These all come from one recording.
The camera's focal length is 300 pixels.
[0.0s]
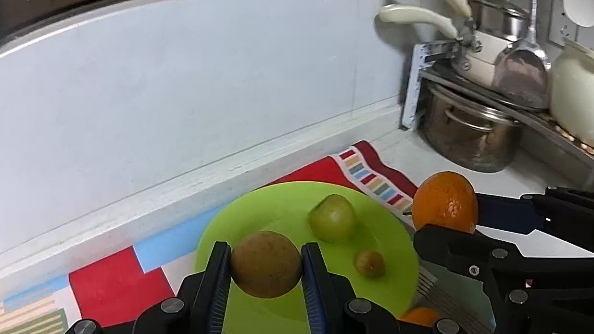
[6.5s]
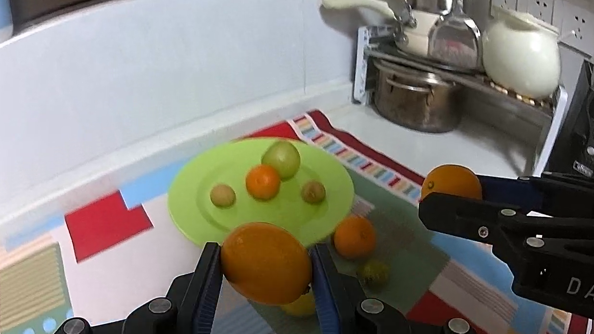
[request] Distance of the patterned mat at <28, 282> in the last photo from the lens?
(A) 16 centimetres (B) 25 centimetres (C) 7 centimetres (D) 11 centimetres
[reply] B
